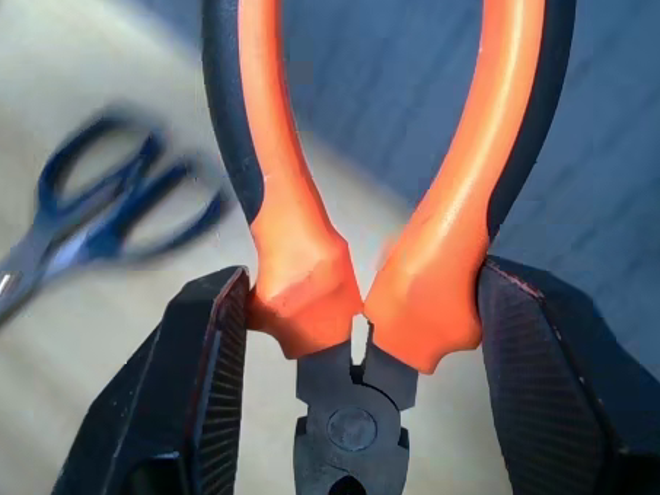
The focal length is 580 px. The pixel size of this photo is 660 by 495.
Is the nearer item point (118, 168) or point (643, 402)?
point (643, 402)

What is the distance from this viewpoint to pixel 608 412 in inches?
2.48

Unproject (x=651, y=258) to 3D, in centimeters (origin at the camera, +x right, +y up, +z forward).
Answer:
(14.7, -0.5, 26.7)

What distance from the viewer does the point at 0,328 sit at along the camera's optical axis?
0.23m

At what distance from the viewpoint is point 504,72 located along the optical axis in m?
0.09

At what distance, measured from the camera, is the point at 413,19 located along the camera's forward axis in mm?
255

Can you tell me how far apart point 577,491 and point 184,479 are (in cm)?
4.5

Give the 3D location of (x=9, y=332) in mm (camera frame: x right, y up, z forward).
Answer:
(-134, -36, 232)

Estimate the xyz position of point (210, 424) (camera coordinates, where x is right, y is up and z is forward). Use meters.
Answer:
(-0.014, -0.021, 0.068)

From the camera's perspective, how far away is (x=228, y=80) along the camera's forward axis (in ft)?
0.30

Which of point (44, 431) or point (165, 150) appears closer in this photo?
point (44, 431)

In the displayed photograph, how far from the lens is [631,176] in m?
0.25

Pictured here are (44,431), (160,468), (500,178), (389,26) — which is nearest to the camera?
(160,468)

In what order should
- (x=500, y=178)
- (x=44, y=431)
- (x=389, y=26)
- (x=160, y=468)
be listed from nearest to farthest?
(x=160, y=468)
(x=500, y=178)
(x=44, y=431)
(x=389, y=26)

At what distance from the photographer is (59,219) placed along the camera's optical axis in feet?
0.85

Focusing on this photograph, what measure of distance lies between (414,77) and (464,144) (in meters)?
0.19

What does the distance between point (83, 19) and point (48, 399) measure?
0.736 feet

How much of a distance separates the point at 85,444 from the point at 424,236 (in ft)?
0.19

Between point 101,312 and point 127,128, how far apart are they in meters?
0.10

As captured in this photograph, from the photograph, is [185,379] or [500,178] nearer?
[185,379]

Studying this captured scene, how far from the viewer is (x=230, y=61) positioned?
0.09m

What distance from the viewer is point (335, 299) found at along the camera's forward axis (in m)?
0.10

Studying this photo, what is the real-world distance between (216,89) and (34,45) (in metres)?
0.28
